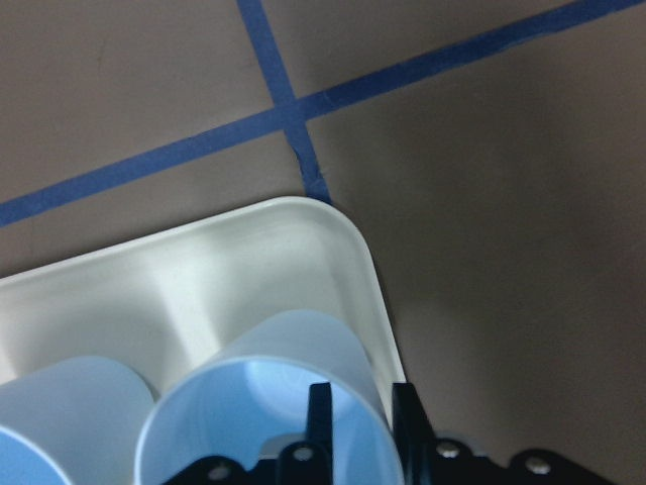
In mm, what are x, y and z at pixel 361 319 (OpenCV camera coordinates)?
(16, 34, 214)

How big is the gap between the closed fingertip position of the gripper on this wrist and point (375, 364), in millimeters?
57

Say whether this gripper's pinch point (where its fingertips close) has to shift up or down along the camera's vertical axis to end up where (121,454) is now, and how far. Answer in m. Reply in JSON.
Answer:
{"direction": "down", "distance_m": 0.020}

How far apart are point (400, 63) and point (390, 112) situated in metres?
0.022

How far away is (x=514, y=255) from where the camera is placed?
0.214 metres

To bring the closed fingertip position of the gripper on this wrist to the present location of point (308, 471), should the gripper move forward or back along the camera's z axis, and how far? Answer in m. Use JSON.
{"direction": "back", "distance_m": 0.054}

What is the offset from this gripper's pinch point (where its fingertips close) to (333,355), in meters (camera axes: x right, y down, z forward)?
(-0.010, -0.017, 0.009)

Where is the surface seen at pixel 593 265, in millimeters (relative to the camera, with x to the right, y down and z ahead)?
(122, 10, 214)

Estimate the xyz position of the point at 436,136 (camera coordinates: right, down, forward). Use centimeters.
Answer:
(4.9, -4.8, 20.8)

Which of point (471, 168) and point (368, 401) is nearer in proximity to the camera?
point (368, 401)

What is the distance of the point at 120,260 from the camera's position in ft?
0.694

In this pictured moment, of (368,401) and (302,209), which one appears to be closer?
(368,401)

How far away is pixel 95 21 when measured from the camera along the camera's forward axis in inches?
8.03

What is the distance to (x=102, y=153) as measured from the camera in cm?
21.0

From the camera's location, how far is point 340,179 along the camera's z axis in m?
0.211

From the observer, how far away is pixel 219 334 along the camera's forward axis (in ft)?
0.709

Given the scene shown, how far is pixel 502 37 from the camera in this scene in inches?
8.02

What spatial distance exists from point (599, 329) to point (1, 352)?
278 mm

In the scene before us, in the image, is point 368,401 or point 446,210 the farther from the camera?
point 446,210

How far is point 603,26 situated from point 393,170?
0.110 m

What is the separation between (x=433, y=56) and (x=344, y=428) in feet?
0.537

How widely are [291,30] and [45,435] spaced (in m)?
0.178

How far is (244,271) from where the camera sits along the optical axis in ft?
0.697

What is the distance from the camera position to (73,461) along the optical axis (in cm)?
14.2

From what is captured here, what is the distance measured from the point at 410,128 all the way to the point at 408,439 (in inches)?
5.24
